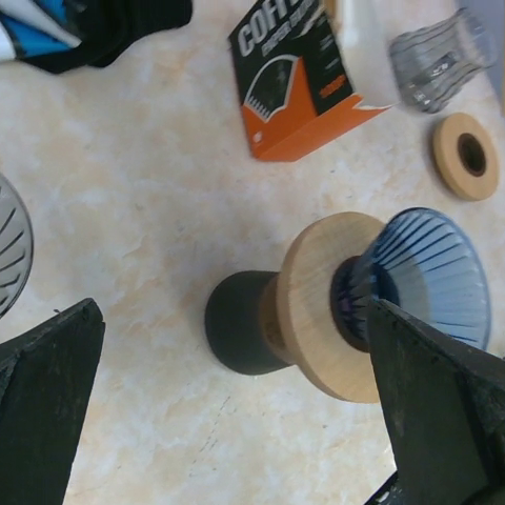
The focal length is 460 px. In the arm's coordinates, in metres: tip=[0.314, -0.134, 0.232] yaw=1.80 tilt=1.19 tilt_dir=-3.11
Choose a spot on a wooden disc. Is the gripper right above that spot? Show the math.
Wooden disc: pixel (336, 239)
Where the gripper would land: (102, 351)
Error right in the picture ≈ 0.110 m
Error up in the picture ≈ 0.064 m
Picture right, in the arm's axes = (cos(yaw), sin(yaw)) = (cos(1.80), sin(1.80)) = (-0.227, 0.974)
Picture up, in the arm's axes = (-sin(yaw), cos(yaw)) = (-0.974, -0.227)
Move = error right * picture right + error up * picture up = 0.110 * (-0.227, 0.974) + 0.064 * (-0.974, -0.227) = (-0.087, 0.093) m
Target = tip + move = (0.314, -0.134) + (-0.087, 0.093) = (0.227, -0.041) m
Distance to move = sqrt((-0.087)^2 + 0.093^2) = 0.127 m
Lined up (within 0.02 m)? 0.127 >= 0.02, so no
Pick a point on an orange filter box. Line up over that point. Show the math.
Orange filter box: pixel (314, 74)
Where the gripper would land: (102, 351)
Error right in the picture ≈ 0.128 m
Error up in the picture ≈ 0.215 m
Picture right, in the arm's axes = (cos(yaw), sin(yaw)) = (cos(1.80), sin(1.80)) = (-0.227, 0.974)
Picture up, in the arm's axes = (-sin(yaw), cos(yaw)) = (-0.974, -0.227)
Move = error right * picture right + error up * picture up = 0.128 * (-0.227, 0.974) + 0.215 * (-0.974, -0.227) = (-0.238, 0.076) m
Target = tip + move = (0.314, -0.134) + (-0.238, 0.076) = (0.076, -0.058) m
Distance to move = sqrt((-0.238)^2 + 0.076^2) = 0.250 m
Lined up to begin with (within 0.02 m)? 0.250 >= 0.02, so no
